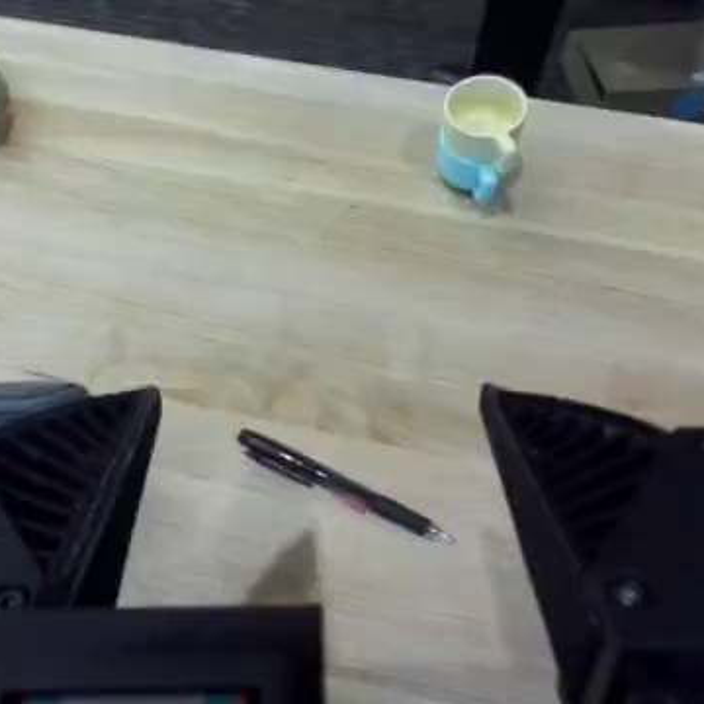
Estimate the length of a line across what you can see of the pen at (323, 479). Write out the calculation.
Real span ≈ 14.5 cm
Edges: (236, 438), (454, 540)
Span in pixels = √((454 - 236)² + (540 - 438)²) = 241 px
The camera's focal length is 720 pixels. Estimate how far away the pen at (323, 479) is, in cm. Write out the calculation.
Depth = focal length × real span / span in pixels = 720 × 14.5 / 241 = 43.3 cm
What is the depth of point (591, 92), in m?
1.671
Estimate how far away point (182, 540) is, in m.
0.426
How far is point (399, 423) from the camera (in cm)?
45.8
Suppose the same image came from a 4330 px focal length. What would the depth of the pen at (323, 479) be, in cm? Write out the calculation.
Depth = focal length × real span / span in pixels = 4330 × 14.5 / 241 = 260.5 cm
